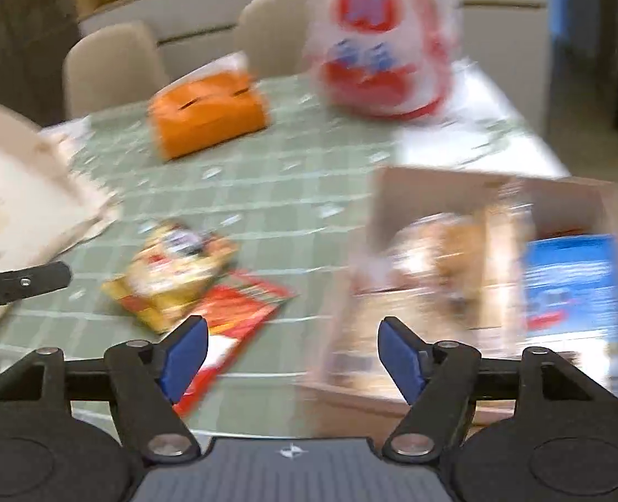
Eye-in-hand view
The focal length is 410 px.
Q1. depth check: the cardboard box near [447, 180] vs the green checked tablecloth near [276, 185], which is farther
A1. the green checked tablecloth

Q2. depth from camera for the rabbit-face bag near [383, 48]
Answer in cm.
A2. 43.8 cm

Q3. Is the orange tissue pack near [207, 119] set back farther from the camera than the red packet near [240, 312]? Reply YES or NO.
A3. YES

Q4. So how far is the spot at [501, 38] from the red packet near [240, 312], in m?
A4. 1.268 m

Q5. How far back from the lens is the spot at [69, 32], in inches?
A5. 50.5 in

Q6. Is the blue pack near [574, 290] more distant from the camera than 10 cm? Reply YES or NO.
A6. YES

